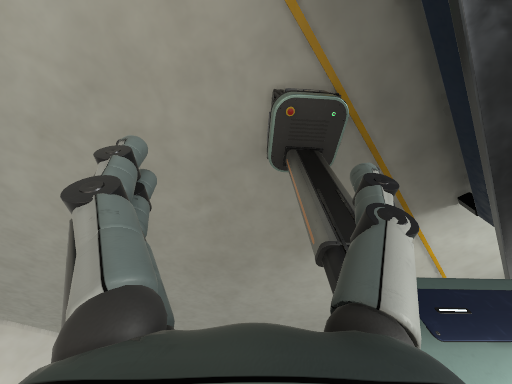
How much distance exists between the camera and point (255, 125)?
129.9 centimetres

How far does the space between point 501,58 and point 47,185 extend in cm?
258.4

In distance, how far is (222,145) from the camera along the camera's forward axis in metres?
1.380

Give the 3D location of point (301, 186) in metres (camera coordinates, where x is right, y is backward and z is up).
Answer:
(0.198, -0.821, 0.024)

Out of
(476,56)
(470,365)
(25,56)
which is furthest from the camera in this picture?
(25,56)

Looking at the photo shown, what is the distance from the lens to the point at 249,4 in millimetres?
949

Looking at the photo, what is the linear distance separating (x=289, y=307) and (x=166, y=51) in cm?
334.2

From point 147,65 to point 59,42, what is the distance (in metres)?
0.453

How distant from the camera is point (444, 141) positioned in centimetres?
138.3

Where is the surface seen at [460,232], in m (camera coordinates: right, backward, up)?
(2.128, -1.965, -0.421)

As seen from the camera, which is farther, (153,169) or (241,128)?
(153,169)

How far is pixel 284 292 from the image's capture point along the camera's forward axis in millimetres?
2651

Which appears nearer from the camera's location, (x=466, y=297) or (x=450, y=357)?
(x=450, y=357)

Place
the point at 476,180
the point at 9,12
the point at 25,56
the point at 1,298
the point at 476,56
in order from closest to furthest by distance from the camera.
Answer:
1. the point at 476,56
2. the point at 9,12
3. the point at 25,56
4. the point at 476,180
5. the point at 1,298

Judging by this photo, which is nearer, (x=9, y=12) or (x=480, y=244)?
(x=9, y=12)

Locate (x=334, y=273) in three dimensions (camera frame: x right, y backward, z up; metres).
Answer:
(0.210, -0.505, -0.218)

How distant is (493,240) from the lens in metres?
2.047

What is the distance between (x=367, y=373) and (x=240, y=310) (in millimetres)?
3471

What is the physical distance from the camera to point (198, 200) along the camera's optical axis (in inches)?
65.95

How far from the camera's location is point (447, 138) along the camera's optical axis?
4.496 feet

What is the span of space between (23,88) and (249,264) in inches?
90.11

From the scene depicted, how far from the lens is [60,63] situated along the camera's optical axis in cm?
108.1

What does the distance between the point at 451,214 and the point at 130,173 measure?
2.603 m
